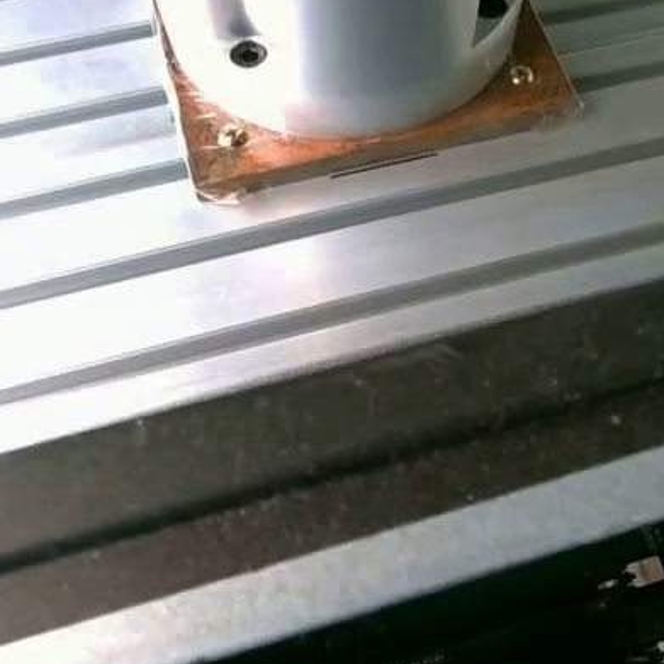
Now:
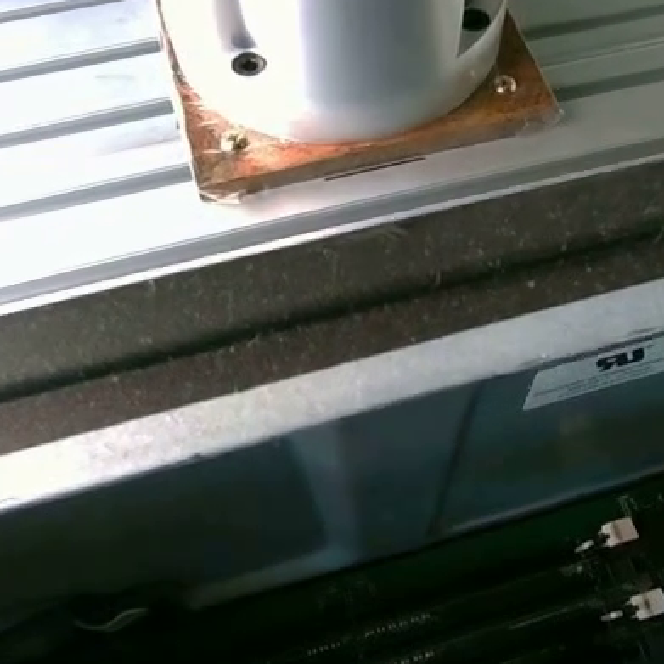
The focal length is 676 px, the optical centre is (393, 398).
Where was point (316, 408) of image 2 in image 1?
[351, 593]
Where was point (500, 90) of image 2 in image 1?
[516, 81]
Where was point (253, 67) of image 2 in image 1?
[253, 57]
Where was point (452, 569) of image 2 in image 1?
[467, 607]
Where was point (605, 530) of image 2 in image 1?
[631, 569]
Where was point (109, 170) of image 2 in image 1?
[100, 166]
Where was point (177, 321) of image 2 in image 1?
[173, 480]
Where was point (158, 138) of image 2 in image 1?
[152, 131]
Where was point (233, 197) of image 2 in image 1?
[232, 197]
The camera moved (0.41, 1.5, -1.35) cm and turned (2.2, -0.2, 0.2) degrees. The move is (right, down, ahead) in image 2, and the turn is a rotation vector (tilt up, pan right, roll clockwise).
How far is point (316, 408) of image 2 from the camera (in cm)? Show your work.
In image 1: (351, 593)
Lens distortion: small
With the camera's turn undone = (351, 593) rotated by (-2.2, 0.2, -0.2) degrees = (354, 622)
Shift in y = 622 - 408 = 214 px
Pixels from centre = 622 - 398 = 224 px
Depth = (focal length * move down - pixels from centre * move ahead) / shift = (676 * 1.5 - 224 * (-1.35)) / 214 = (1014 - (-302.4)) / 214 = 1316.4 / 214 = 6.2 cm
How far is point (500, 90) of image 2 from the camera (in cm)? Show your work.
In image 1: (516, 81)
Lens distortion: small
With the camera's turn undone = (516, 81) rotated by (-2.2, 0.2, -0.2) degrees = (515, 112)
Shift in y = 112 - 90 = 22 px
Pixels from centre = 112 - 398 = -286 px
Depth = (focal length * move down - pixels from centre * move ahead) / shift = (676 * 1.5 - (-286) * (-1.35)) / 22 = (1014 - 386.1) / 22 = 627.9 / 22 = 28.5 cm
